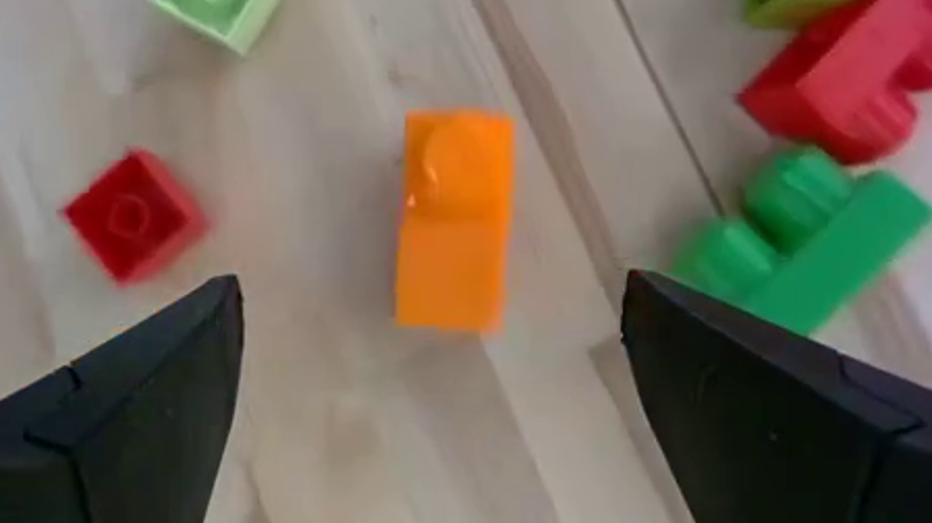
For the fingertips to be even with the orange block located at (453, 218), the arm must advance 8 centimetres.
